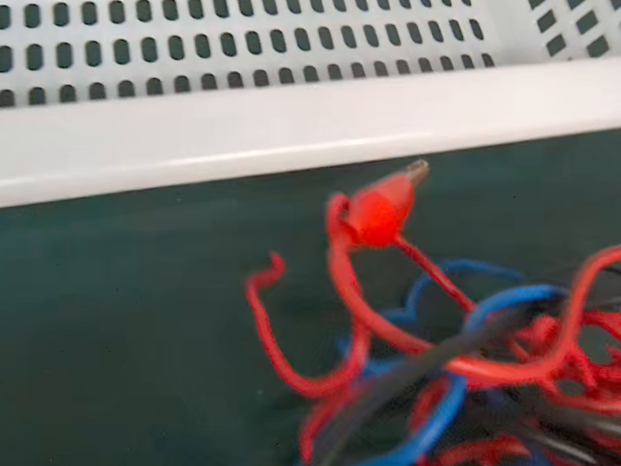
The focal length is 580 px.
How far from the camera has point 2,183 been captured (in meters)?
0.078

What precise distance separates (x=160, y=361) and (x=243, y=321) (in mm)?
27

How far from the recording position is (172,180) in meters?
0.086

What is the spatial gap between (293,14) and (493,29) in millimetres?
85

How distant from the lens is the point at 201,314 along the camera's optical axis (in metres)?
0.183

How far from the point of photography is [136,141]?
0.276 feet

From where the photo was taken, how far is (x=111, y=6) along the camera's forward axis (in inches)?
8.02

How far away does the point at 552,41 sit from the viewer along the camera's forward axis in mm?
230

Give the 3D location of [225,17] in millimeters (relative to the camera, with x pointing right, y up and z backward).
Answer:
(-32, 76, -212)

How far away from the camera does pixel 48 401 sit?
0.165 m

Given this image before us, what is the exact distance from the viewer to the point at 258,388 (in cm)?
18.1

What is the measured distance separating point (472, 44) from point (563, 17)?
0.113 ft

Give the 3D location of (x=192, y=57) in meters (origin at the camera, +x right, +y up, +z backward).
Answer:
(-0.042, 0.059, -0.203)

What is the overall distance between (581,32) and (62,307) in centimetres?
20.4

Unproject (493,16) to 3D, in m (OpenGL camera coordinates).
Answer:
(0.077, 0.087, -0.245)

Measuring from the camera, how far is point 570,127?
4.21 inches
